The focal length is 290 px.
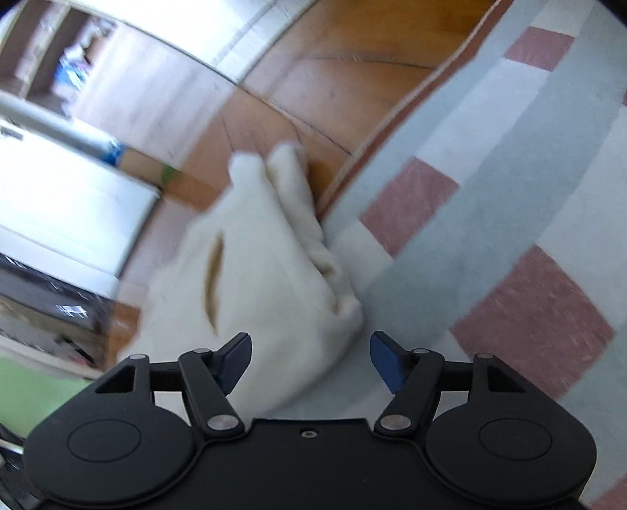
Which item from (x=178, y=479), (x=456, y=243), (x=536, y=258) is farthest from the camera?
(x=456, y=243)

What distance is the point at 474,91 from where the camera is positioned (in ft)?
0.560

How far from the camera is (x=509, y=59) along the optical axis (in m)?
0.141

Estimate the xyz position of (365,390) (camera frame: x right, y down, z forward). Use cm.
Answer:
(3.8, 7.6, 18.4)

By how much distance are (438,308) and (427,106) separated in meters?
0.175

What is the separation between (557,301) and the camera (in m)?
0.111

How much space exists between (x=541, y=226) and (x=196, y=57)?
1.311 meters

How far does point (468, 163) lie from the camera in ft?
0.546

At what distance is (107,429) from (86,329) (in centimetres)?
287.3

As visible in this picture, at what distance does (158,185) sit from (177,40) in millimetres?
721

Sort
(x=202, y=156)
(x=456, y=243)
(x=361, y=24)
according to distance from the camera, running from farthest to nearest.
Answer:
(x=202, y=156) > (x=361, y=24) > (x=456, y=243)

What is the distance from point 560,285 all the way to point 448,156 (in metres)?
0.119

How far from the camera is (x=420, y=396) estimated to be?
67 mm

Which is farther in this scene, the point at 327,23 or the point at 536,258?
the point at 327,23

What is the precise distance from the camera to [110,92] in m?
0.840

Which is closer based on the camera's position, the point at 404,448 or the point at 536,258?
the point at 404,448

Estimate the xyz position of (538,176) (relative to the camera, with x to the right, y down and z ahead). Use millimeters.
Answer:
(128, -55, 121)

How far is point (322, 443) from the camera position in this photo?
0.172 feet

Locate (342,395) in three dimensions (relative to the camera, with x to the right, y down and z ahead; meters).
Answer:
(0.024, 0.084, 0.195)

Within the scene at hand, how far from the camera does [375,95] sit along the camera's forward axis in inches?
11.33

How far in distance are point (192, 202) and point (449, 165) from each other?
26.74 inches

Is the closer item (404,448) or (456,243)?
(404,448)

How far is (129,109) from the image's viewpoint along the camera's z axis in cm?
92.9
